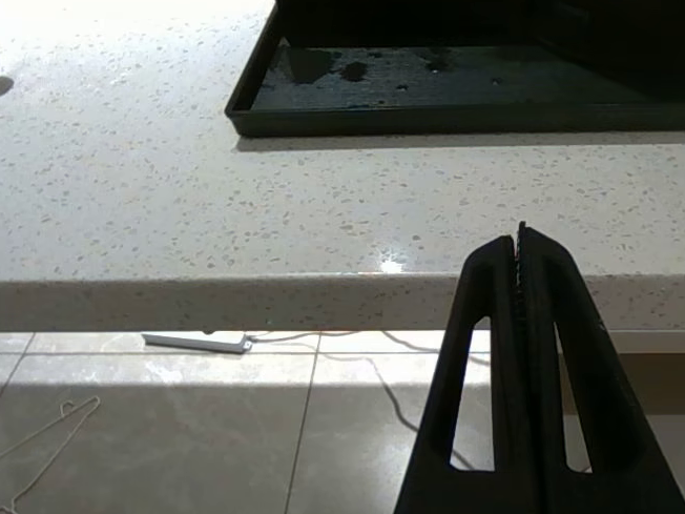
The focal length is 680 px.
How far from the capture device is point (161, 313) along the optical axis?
1.085ft

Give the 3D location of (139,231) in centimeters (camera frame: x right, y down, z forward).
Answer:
(-9.7, -1.2, 35.3)

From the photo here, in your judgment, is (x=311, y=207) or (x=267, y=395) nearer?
(x=311, y=207)

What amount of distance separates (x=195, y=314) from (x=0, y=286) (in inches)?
3.58

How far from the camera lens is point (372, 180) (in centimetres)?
35.0

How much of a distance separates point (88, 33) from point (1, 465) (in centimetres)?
99.7

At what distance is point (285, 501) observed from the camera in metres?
1.117

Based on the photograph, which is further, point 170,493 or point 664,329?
point 170,493

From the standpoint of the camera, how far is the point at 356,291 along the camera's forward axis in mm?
305

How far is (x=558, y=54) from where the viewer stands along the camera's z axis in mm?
398

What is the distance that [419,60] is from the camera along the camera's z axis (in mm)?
418

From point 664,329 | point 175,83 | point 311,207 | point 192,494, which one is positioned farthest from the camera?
point 192,494

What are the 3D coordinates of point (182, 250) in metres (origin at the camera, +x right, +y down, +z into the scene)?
(-0.074, -0.003, 0.337)

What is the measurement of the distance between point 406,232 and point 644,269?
0.109 metres

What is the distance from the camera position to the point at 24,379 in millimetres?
1399

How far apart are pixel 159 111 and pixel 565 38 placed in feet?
0.808

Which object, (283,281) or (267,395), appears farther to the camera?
(267,395)

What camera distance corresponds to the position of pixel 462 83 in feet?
1.291

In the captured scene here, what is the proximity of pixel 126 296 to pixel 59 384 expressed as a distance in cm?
114.3

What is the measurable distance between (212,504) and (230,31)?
2.858 feet

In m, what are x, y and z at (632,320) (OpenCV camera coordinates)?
(0.130, 0.028, 0.290)

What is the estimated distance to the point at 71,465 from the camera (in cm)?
123.4

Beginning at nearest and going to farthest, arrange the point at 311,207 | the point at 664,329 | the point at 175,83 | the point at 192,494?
the point at 664,329, the point at 311,207, the point at 175,83, the point at 192,494
